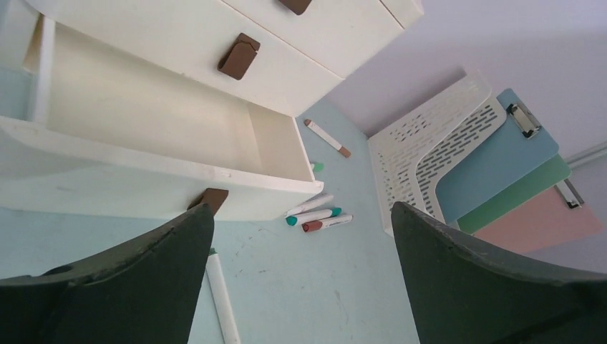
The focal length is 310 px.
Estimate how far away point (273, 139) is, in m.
0.389
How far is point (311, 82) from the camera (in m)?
0.324
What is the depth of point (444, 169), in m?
0.648
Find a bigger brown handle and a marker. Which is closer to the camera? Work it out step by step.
Bigger brown handle: at (237, 60), depth ≈ 25.5 cm
Marker: at (319, 225), depth ≈ 42.4 cm
Depths: 25.5 < 42.4
Closer to the camera: bigger brown handle
